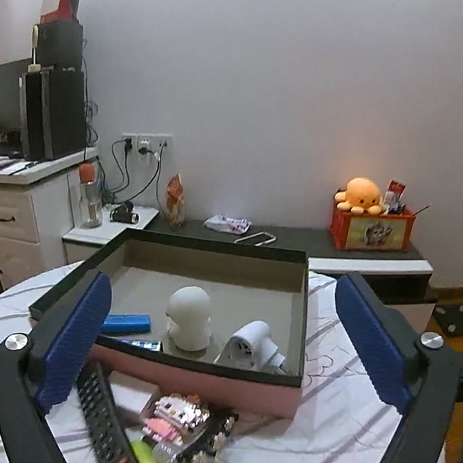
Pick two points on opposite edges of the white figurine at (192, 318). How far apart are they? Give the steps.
True span ≈ 4.0 cm
Opposite edges: (169, 319), (210, 318)
Apparent span = √((210 - 169)² + (319 - 318)²) = 41 px
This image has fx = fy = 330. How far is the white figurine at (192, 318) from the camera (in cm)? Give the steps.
Depth = focal length · true span / apparent span = 330 · 4.0 / 41 = 32.2 cm
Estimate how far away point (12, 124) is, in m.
1.300
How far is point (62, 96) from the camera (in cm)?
116.3
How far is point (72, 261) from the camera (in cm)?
119.4
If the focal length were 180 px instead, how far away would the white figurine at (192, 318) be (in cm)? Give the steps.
Depth = focal length · true span / apparent span = 180 · 4.0 / 41 = 17.6 cm
